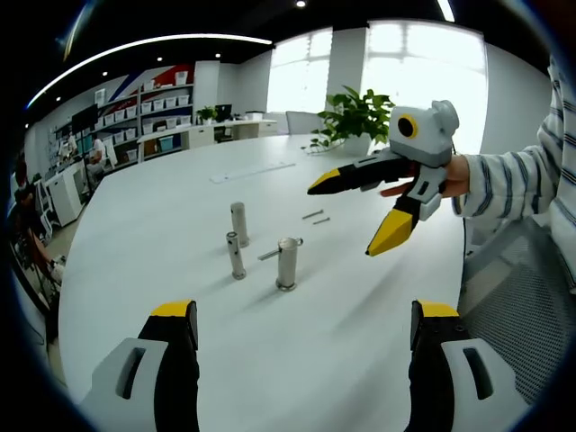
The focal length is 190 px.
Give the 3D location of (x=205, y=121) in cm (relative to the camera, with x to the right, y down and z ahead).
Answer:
(-163.4, -170.3, 265.2)

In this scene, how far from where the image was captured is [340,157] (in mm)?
834

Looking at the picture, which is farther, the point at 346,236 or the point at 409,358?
the point at 346,236

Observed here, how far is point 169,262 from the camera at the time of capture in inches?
8.86

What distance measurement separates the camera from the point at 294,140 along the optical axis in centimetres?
112.1

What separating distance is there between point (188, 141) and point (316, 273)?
9.617 feet

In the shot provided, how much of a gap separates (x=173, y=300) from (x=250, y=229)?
6.76 inches

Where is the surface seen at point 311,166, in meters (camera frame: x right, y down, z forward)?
(0.040, -0.190, 0.651)

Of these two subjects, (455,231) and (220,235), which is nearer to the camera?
(220,235)

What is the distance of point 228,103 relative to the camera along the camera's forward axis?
4.438 metres

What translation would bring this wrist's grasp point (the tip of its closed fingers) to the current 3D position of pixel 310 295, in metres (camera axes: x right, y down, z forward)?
(0.008, 0.031, 0.097)

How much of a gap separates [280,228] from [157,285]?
0.217 m

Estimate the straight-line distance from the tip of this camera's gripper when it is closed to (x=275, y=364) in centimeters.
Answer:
8.3

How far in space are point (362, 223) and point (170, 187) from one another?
0.499 metres

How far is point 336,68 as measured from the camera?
2.259 metres

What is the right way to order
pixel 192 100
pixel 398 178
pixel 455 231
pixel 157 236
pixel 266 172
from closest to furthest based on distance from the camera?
pixel 398 178 → pixel 157 236 → pixel 455 231 → pixel 266 172 → pixel 192 100

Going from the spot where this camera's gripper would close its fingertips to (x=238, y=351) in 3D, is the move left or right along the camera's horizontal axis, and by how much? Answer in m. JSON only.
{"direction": "left", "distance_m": 0.064}

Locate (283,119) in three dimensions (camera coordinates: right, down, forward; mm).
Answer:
(-348, -2113, 3579)

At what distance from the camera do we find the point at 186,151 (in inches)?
32.01

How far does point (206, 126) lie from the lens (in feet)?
7.561

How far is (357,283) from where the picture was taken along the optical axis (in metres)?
0.231

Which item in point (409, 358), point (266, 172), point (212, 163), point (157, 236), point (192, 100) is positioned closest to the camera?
point (409, 358)

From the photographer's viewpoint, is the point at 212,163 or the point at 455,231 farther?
the point at 212,163

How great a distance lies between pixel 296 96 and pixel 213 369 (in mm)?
3972

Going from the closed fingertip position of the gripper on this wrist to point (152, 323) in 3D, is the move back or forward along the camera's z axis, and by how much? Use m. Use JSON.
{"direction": "back", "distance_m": 0.056}

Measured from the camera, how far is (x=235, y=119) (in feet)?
10.517

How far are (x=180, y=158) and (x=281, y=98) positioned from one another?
3.625 m
